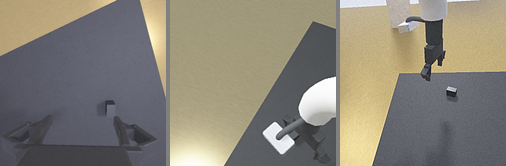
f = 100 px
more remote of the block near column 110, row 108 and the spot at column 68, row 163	the block near column 110, row 108
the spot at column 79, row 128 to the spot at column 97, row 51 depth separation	2.2in
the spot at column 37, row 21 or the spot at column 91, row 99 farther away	the spot at column 37, row 21
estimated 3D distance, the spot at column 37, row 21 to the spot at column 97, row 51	37.5in
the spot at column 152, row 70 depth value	10.0in
